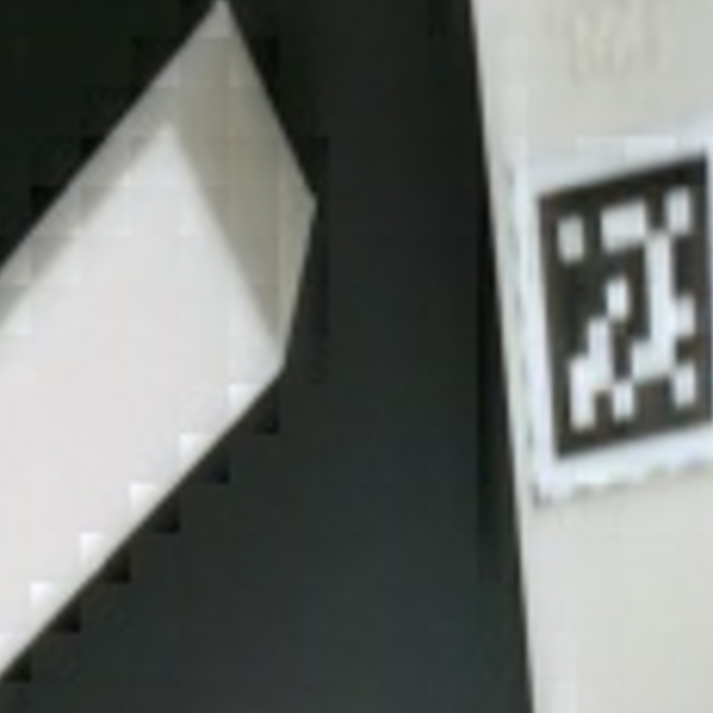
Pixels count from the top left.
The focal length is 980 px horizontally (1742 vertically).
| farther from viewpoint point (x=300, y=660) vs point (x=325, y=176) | point (x=300, y=660) |
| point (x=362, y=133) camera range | 14.0 cm |
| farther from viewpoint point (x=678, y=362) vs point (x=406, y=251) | point (x=406, y=251) |
